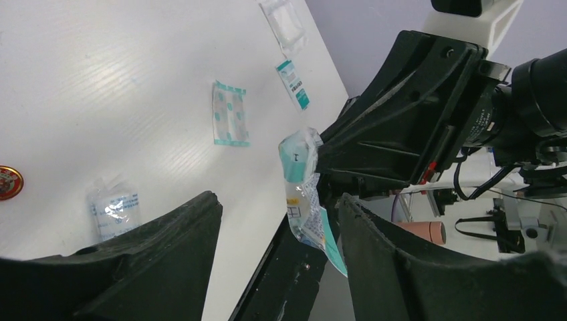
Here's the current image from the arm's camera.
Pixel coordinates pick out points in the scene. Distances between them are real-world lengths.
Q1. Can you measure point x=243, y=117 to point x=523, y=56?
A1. About 22.6 in, straight-line.

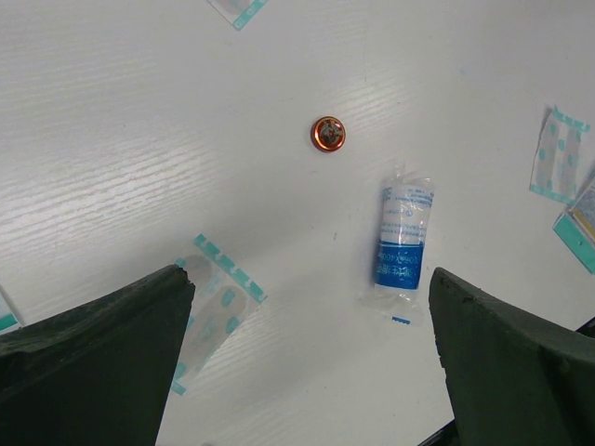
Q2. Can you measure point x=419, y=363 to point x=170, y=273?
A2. About 10.4 in, straight-line.

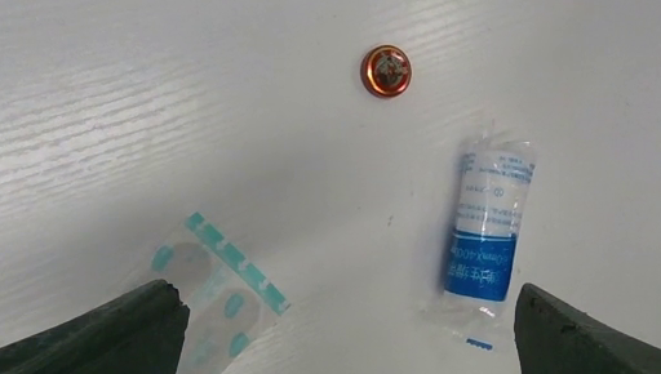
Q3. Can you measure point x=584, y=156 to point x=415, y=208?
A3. About 4.8 in, straight-line.

